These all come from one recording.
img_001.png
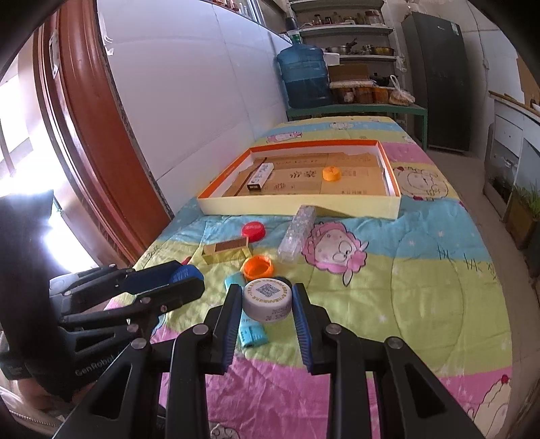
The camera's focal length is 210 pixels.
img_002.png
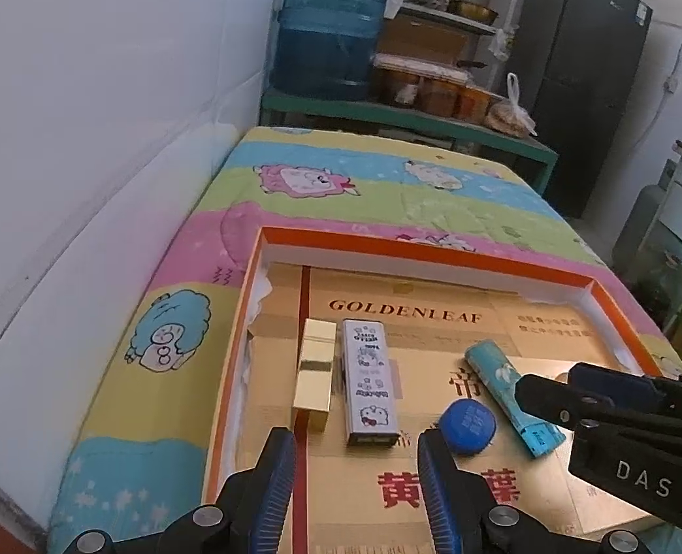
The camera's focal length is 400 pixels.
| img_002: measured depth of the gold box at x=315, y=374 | 20 centimetres |
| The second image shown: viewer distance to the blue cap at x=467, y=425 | 19 centimetres |
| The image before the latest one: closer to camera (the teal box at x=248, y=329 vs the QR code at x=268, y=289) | The QR code |
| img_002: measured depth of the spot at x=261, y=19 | 66 centimetres |
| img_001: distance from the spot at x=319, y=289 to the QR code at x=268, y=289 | 9 centimetres |
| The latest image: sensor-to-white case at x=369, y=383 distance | 21 centimetres |
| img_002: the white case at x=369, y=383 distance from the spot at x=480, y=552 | 14 centimetres |
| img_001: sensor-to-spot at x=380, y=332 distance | 14 centimetres |
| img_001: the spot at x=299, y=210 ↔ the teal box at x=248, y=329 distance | 16 centimetres |
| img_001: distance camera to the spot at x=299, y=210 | 26 centimetres |
